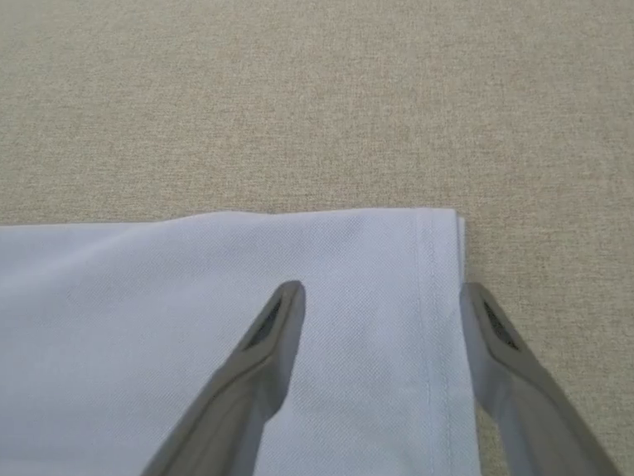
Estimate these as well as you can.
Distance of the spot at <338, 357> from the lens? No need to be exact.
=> I'd say 17 cm.
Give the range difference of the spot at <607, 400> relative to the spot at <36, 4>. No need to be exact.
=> Just about -23 cm.
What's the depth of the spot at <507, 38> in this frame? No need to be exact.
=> Close to 23 cm.
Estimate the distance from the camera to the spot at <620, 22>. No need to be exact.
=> 22 cm.
